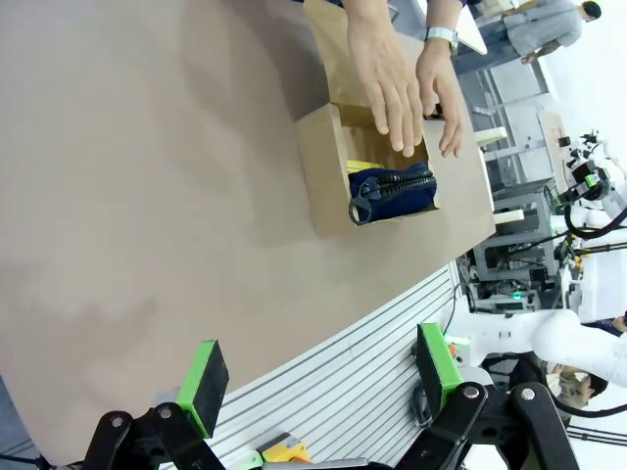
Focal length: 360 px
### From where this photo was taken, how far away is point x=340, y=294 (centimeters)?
56 cm

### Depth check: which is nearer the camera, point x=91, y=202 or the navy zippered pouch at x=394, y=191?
point x=91, y=202

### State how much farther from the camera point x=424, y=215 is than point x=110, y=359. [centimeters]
41 cm

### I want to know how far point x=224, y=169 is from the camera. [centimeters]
45 cm

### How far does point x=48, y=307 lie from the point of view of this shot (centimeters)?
30 cm

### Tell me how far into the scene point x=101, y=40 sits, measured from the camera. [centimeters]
35 cm

